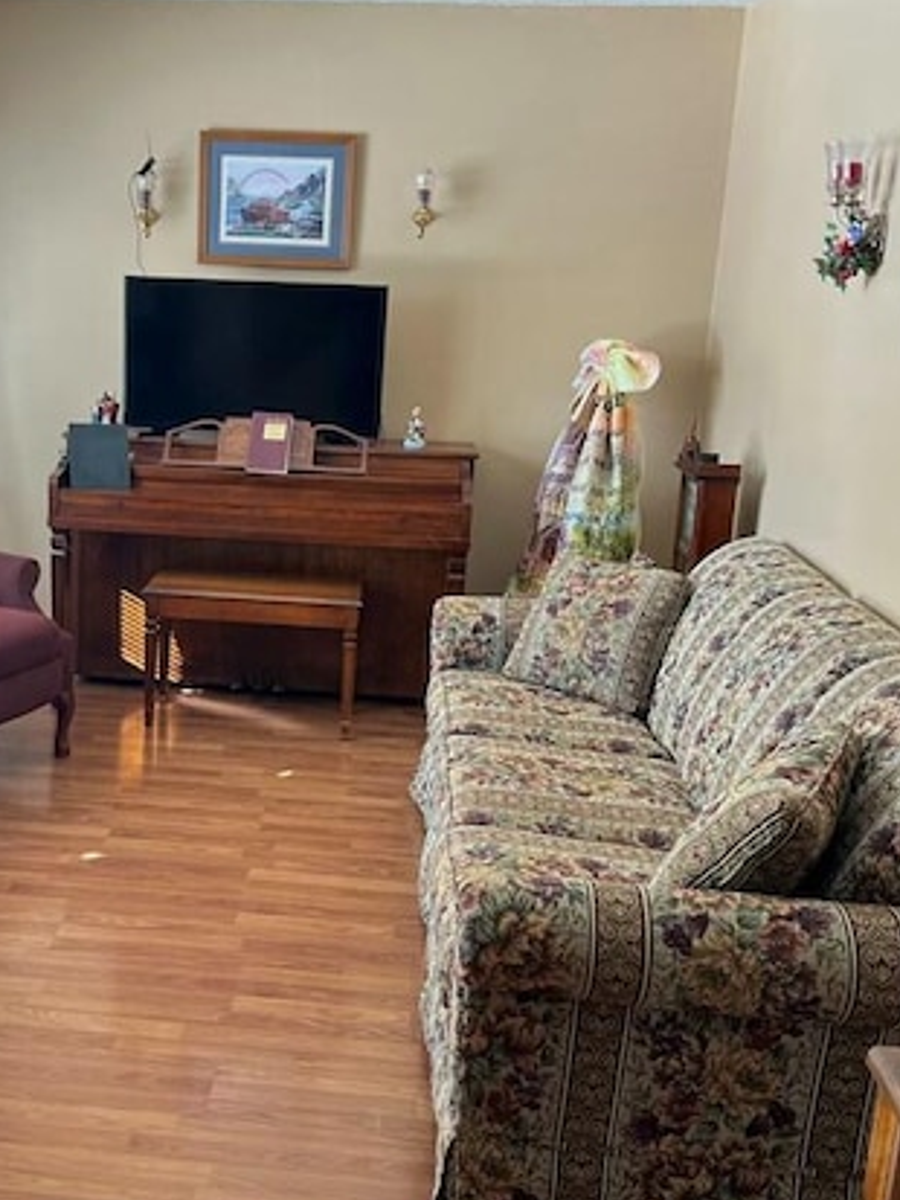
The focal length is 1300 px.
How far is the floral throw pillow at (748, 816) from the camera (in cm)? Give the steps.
Edges: (676, 889), (840, 726)
Physical size ≈ 33.7 cm
Size in the image = √((840 − 676)² + (889 − 726)²) = 231 px
Distance from the camera = focal length × physical size ÷ size in the image = 1300 × 33.7 ÷ 231 = 189.7 cm
